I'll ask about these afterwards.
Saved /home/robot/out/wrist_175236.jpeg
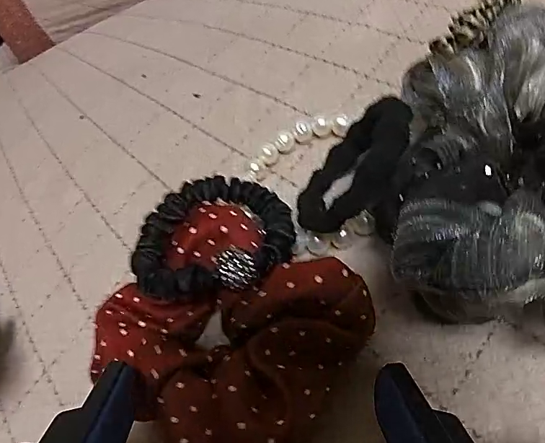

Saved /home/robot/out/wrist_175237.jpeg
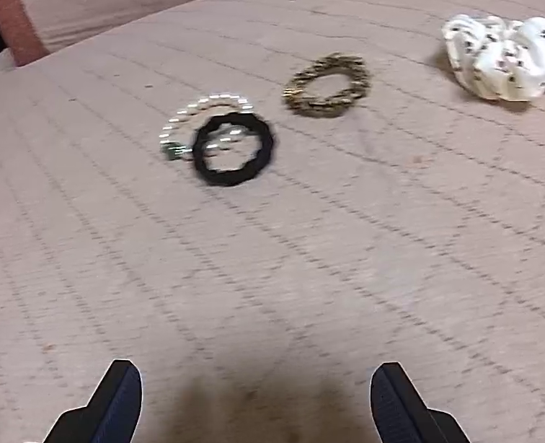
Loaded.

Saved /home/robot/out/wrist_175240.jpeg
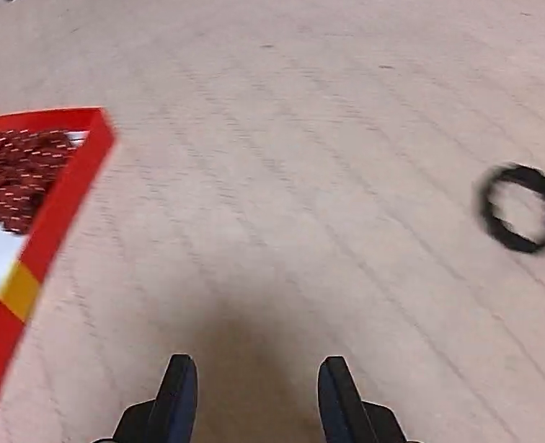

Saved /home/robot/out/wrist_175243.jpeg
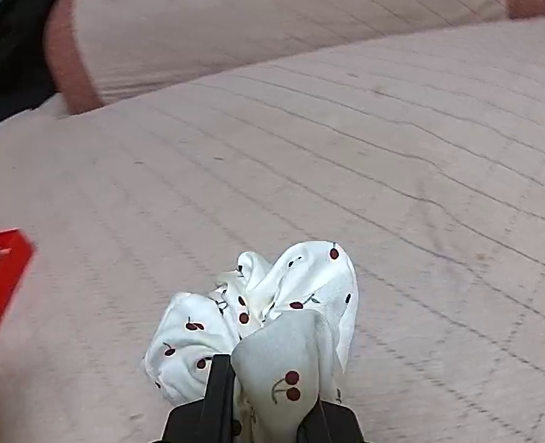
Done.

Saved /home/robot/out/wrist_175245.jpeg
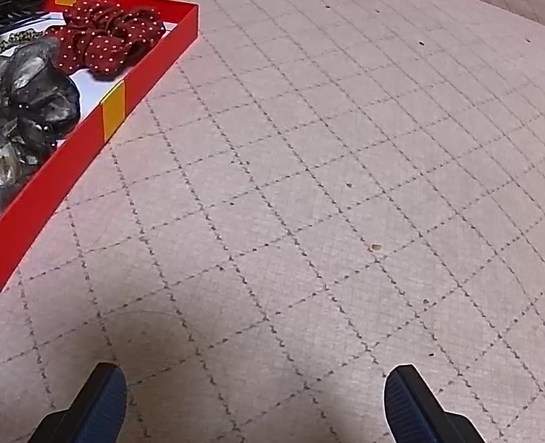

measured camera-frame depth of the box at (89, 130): 8.9 in
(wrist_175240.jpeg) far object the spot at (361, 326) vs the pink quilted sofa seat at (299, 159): the pink quilted sofa seat at (299, 159)
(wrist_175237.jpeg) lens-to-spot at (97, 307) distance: 9.0 in
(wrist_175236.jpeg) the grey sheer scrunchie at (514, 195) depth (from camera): 3.6 in
